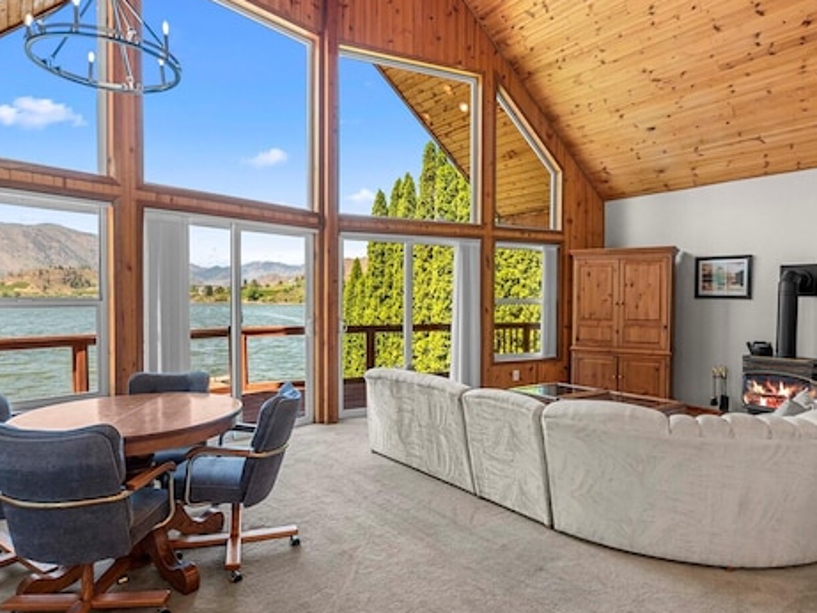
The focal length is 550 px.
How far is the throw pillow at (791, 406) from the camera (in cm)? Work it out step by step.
Endpoints: (774, 413), (812, 399)
Physical size ~ 22.9 cm
Size in pixels = sqrt((812 - 774)**2 + (413 - 399)**2) = 40 px
Distance from the camera = focal length * physical size / size in pixels = 550 * 22.9 / 40 = 314.9 cm
